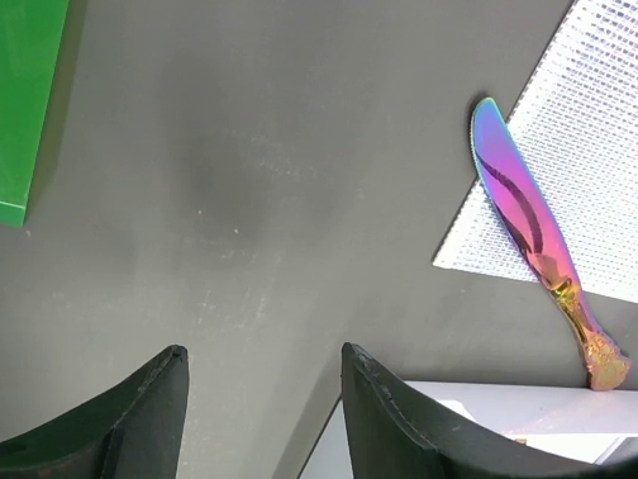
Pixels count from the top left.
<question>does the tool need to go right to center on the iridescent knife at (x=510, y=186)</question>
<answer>yes</answer>
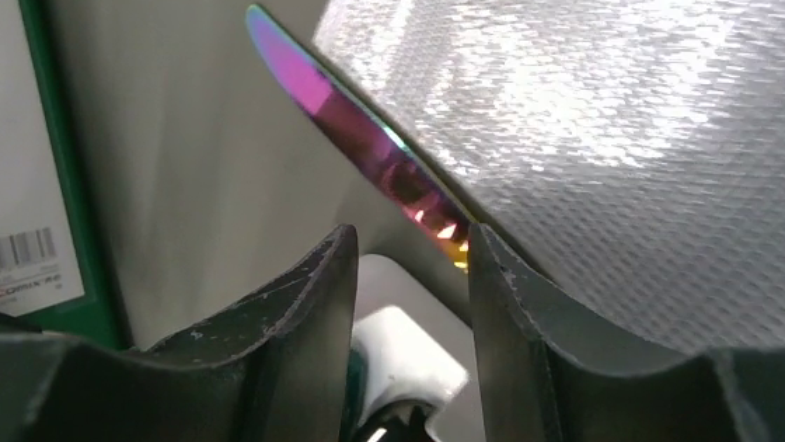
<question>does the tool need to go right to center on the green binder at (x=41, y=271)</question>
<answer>no</answer>
